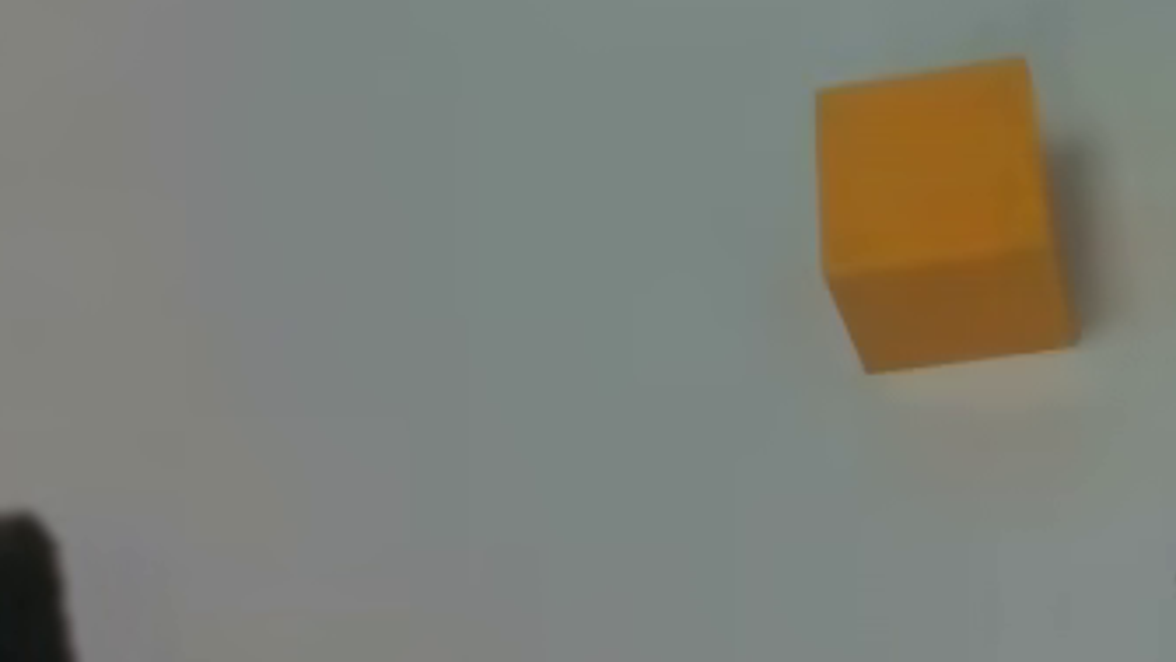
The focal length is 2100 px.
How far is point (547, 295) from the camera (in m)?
0.36
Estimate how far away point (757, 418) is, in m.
0.34
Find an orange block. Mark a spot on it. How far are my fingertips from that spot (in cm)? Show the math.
Where the fingertips would meet: pixel (932, 593), depth ≈ 12.0 cm
Orange block: pixel (939, 250), depth ≈ 32.0 cm
Ahead = object depth − fingertip depth = 32.0 − 12.0 = 20.0 cm
Right of the fingertips ≈ 0.9 cm
Down from the fingertips ≈ 0.0 cm
Total distance = √(ahead² + right² + down²) = √(20.0² + 0.9² + 0.0²) = 20.0 cm
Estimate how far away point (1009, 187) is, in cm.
32.3
